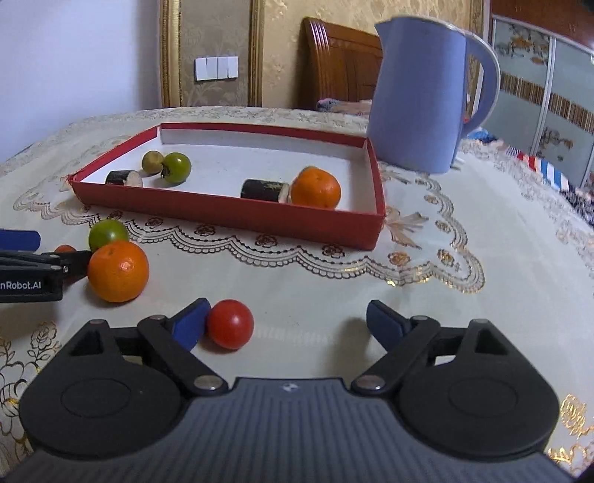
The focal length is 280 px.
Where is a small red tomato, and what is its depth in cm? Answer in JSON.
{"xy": [229, 321], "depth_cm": 13.4}
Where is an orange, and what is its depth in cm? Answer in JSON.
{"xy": [118, 267], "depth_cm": 14.7}
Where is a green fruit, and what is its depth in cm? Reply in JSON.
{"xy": [104, 232], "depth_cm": 17.4}
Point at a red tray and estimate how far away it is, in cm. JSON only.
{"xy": [227, 155], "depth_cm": 35.4}
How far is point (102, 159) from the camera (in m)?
0.283
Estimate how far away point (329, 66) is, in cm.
109.0
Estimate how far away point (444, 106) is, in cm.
31.4
